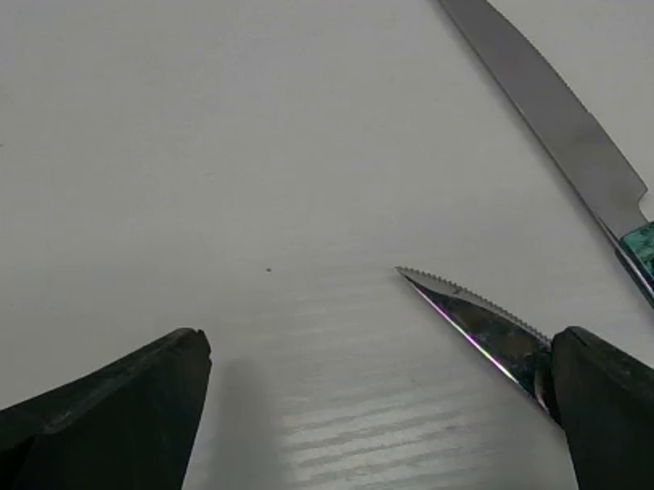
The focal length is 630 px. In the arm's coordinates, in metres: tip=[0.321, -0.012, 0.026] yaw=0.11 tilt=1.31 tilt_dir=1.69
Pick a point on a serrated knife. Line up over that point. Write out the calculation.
Serrated knife: at (466, 318)
Where the gripper would land: (387, 358)
Error right in the image ≈ 0.021 m
Error up in the image ≈ 0.010 m
Image right, in the arm's axes = (cos(yaw), sin(yaw)) = (cos(0.11), sin(0.11)) = (0.994, 0.110)
Image up, in the arm's axes = (-sin(yaw), cos(yaw)) = (-0.110, 0.994)
Move = error right × image right + error up × image up = 0.021 × (0.994, 0.110) + 0.010 × (-0.110, 0.994) = (0.020, 0.012) m
Goal = tip + move = (0.321, -0.012) + (0.020, 0.012) = (0.341, 0.000) m
Distance to move = √(0.020² + 0.012²) = 0.023 m
Lined up before the move (within 0.02 m)? 0.023 ≥ 0.02, so no
